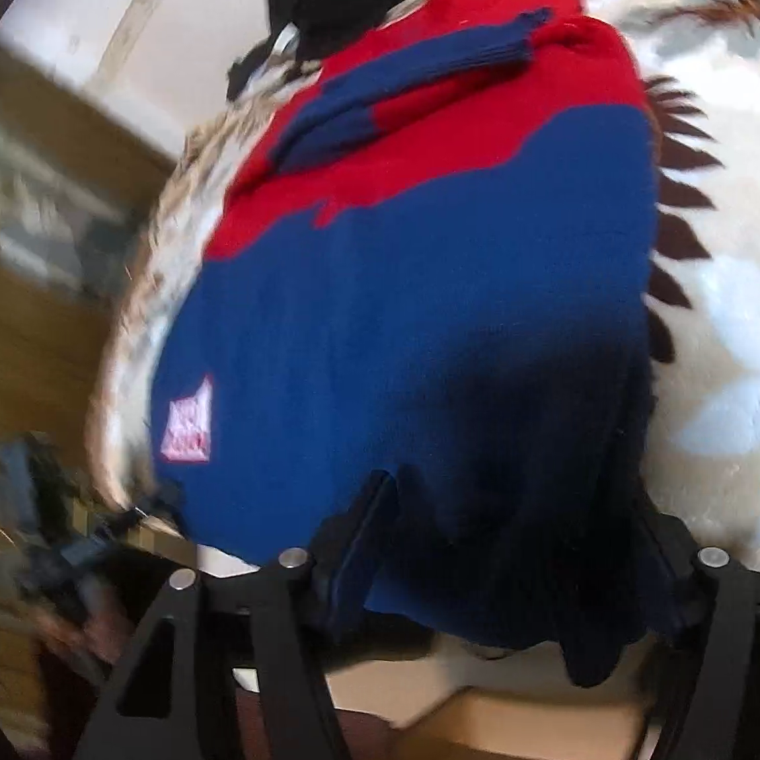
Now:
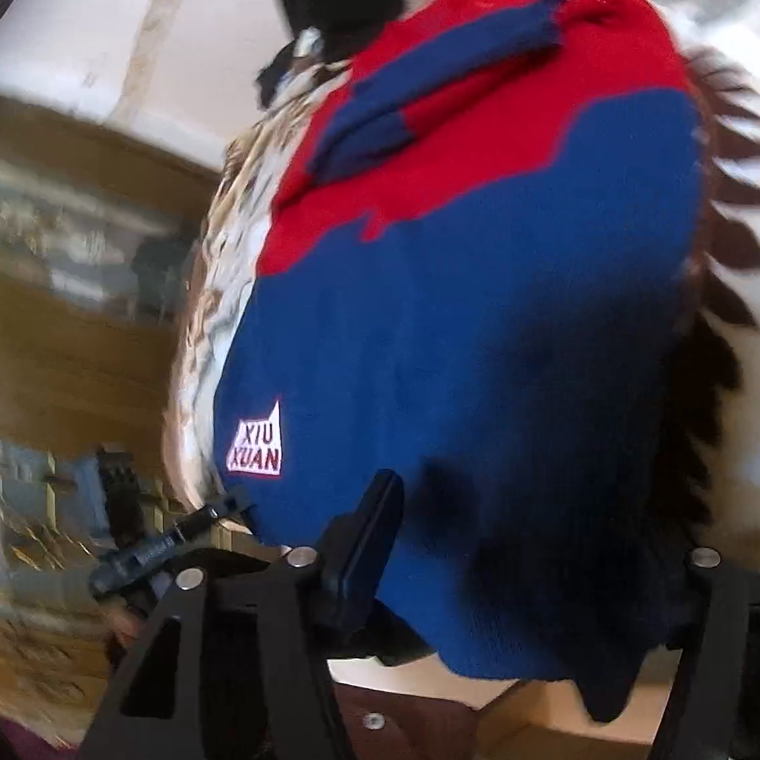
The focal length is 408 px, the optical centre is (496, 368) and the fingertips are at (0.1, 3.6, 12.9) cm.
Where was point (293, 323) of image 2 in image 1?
[238, 302]
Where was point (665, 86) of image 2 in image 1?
[624, 104]
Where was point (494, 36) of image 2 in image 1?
[468, 47]
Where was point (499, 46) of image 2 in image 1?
[472, 57]
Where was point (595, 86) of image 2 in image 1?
[560, 100]
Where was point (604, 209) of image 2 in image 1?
[558, 201]
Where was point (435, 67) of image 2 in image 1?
[411, 68]
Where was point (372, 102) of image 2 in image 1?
[340, 98]
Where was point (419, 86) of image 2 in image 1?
[389, 87]
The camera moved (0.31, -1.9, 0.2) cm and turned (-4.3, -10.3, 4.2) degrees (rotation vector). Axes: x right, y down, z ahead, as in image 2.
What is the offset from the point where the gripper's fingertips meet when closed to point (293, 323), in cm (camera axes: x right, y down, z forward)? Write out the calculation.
Match in image 1: (238, 302)
Lens distortion: too large to triangulate
Depth ~ 24.3 cm
Right of the camera ~ -13.4 cm
Down from the camera ~ -3.0 cm
Offset = (right, down, depth) - fingertips = (-13.4, -3.0, 24.3) - (0.1, 3.6, 12.9) = (-13.5, -6.6, 11.4) cm
If I closed now, would that point be between the fingertips? no
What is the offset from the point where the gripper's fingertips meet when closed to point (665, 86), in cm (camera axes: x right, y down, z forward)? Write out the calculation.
Match in image 1: (624, 104)
Lens distortion: significant, but it mostly cancels in the depth
Without the rotation = (624, 104) rotated by (4.3, 10.3, -4.2) degrees = (696, 23)
Disparity in y = 23 - 86 = -63 px
Pixels from centre = 23 - 368 = -345 px
Depth = (focal length * move down - pixels from centre * move ahead) / disparity = (408 * (-1.9) - (-345) * 0.2) / (-63) = (-775.2 - (-69)) / (-63) = -706.2 / (-63) = 11.2 cm
Right of the camera ~ 6.1 cm
Down from the camera ~ -10.3 cm
Offset = (right, down, depth) - fingertips = (6.1, -10.3, 11.2) - (0.1, 3.6, 12.9) = (6.0, -13.9, -1.7) cm
If I closed now, would that point be between the fingertips? no
